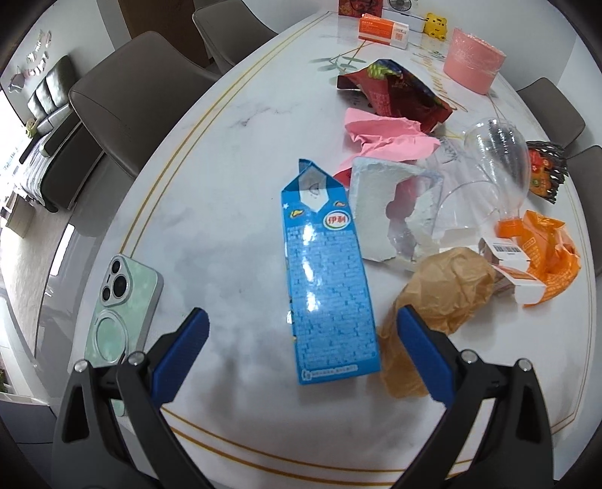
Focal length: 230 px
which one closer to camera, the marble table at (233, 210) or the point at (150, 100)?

marble table at (233, 210)

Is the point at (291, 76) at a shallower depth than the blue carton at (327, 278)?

No

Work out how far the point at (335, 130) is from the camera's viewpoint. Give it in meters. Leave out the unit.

0.243

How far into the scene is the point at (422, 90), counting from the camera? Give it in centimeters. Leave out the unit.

18.9

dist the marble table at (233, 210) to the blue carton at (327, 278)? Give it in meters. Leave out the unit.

0.129

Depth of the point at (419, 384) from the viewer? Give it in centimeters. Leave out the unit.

11.5

